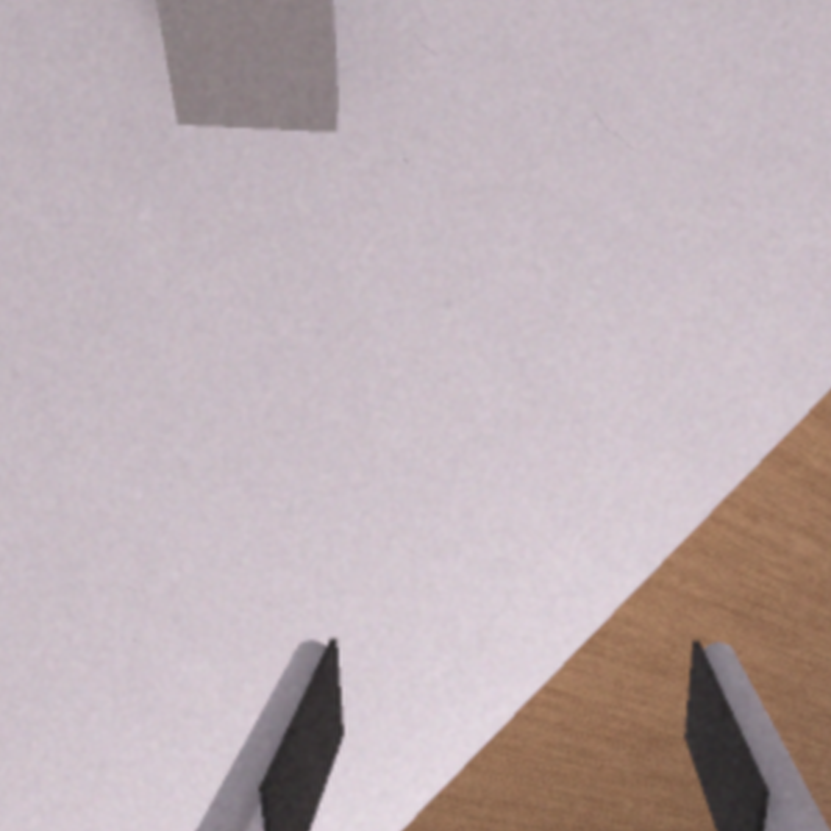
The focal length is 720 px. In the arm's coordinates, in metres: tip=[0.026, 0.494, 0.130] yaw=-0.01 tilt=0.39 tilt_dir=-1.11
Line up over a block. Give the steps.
Block: at (248, 23)
Going straight down, the gripper lands at: (448, 379)
Error right in the image ≈ -0.028 m
Error up in the image ≈ 0.078 m
Image right, in the arm's axes = (cos(yaw), sin(yaw)) = (cos(-0.01), sin(-0.01)) = (1.000, -0.010)
Image up, in the arm's axes = (-sin(yaw), cos(yaw)) = (0.010, 1.000)
Move = error right * image right + error up * image up = -0.028 * (1.000, -0.010) + 0.078 * (0.010, 1.000) = (-0.027, 0.078) m
Target = tip + move = (0.026, 0.494) + (-0.027, 0.078) = (-0.001, 0.572) m
Distance to move = sqrt((-0.027)^2 + 0.078^2) = 0.083 m
Lined up already (within 0.02 m)? 0.083 >= 0.02, so no
